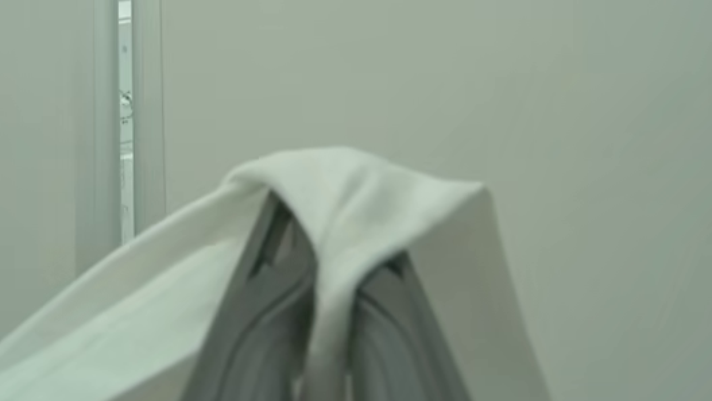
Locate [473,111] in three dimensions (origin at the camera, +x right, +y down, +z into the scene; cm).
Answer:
(9.7, -7.6, 56.6)

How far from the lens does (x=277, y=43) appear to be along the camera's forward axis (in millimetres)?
579

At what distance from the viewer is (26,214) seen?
586 mm

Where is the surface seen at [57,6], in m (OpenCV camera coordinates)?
(-0.278, -0.180, 0.586)

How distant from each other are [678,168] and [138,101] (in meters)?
0.458

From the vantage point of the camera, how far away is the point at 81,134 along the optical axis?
0.581 meters

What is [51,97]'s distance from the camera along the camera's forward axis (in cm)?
58.4

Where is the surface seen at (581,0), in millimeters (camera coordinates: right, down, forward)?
(186, -166, 557)

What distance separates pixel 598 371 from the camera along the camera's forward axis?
565 millimetres

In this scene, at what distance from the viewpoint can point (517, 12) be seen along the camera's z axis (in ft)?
1.842

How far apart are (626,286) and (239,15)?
15.51 inches

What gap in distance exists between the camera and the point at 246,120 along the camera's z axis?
0.583 meters

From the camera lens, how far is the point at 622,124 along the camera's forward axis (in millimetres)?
559

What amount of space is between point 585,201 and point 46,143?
466mm

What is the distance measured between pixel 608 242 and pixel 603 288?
0.037 meters

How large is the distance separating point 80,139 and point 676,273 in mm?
510

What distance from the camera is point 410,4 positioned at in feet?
1.862
